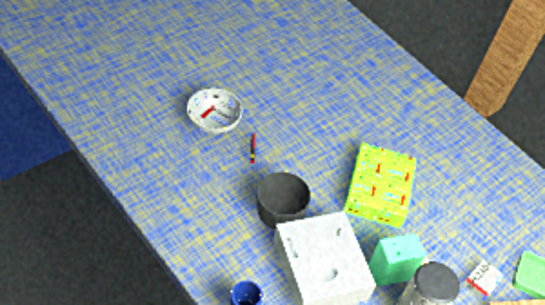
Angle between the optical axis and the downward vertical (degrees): 39 deg
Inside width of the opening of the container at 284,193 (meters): 0.084 m
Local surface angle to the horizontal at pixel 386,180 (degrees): 0 deg
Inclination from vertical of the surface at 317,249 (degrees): 88 deg
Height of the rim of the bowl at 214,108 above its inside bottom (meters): 0.031 m
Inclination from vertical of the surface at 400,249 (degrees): 89 deg
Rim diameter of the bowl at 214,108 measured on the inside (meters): 0.093 m
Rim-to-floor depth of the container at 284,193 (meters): 0.046 m
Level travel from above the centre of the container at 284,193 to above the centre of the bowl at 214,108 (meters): 0.222 m
